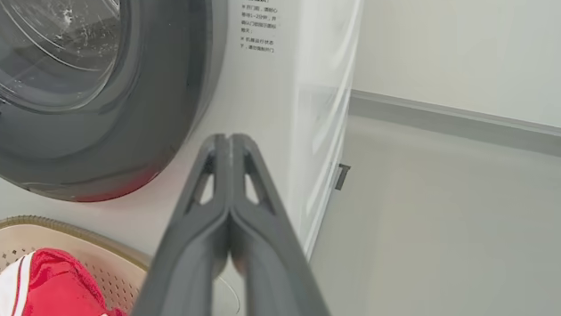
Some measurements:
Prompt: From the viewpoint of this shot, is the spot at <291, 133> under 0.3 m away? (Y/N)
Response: N

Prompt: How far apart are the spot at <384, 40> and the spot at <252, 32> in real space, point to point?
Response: Approximately 0.635 m

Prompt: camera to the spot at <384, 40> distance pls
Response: Approximately 0.913 m

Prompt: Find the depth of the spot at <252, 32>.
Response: Approximately 0.337 m

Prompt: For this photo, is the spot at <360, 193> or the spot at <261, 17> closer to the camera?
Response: The spot at <261, 17>

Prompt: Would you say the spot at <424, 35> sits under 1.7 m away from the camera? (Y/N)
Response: Y

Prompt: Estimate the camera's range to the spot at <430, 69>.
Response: Approximately 0.923 m

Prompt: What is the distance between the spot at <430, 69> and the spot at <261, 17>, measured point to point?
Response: Approximately 0.674 m

